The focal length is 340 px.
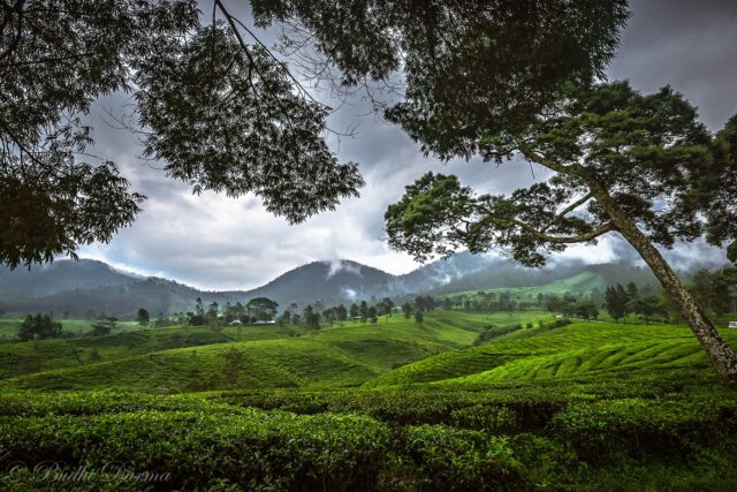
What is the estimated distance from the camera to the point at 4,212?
649 centimetres

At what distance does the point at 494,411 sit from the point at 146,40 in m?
11.8

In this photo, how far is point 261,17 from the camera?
675cm

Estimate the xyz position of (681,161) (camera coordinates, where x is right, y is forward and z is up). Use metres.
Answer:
(12.07, 13.06, 3.25)

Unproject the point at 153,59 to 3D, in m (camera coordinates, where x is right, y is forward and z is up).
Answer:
(-4.36, 6.87, 3.79)

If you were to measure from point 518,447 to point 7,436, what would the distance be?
10.0 m

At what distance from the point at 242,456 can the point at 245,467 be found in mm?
205

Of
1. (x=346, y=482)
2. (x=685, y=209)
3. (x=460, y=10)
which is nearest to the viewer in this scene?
(x=346, y=482)

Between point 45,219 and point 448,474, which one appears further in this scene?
point 45,219

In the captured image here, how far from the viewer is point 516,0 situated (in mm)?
5434

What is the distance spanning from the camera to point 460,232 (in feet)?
59.5

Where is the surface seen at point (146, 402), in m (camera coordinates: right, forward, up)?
(-8.52, 13.00, -6.02)

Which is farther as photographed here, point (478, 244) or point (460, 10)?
point (478, 244)

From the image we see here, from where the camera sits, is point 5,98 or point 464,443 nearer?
point 464,443

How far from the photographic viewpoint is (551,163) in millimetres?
16250

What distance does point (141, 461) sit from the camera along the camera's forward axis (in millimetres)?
5082

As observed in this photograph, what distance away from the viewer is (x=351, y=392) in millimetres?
16656

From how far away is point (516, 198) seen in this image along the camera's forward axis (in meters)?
18.0

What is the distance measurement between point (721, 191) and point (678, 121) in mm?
7073

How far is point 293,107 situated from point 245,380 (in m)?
79.9

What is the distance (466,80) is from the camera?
22.7 feet

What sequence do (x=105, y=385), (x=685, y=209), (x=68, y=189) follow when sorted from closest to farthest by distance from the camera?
(x=68, y=189) < (x=685, y=209) < (x=105, y=385)

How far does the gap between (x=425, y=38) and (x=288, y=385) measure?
84.2 meters
